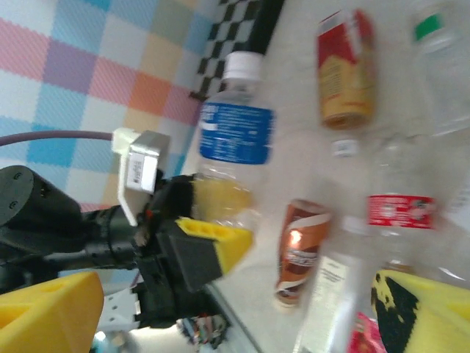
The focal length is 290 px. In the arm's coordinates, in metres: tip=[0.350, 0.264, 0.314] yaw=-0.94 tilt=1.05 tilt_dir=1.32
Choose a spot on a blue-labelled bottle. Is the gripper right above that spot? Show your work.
Blue-labelled bottle: pixel (236, 133)
Where the gripper would land: (459, 266)
Offset right in the picture ≈ -0.079 m
Offset up in the picture ≈ 0.104 m
Picture right, in the arm's axes = (cos(yaw), sin(yaw)) = (cos(-0.94), sin(-0.94)) = (0.590, -0.808)
Picture up, in the arm's axes = (-sin(yaw), cos(yaw)) = (0.808, 0.590)
Move = offset right × picture right + offset up × picture up = -0.079 × (0.590, -0.808) + 0.104 × (0.808, 0.590) = (0.037, 0.125) m
Target = tip + move = (0.350, 0.264) + (0.037, 0.125) = (0.387, 0.389) m
Distance to move = √(0.037² + 0.125²) = 0.130 m
Lined up (within 0.02 m)? 0.130 ≥ 0.02, so no
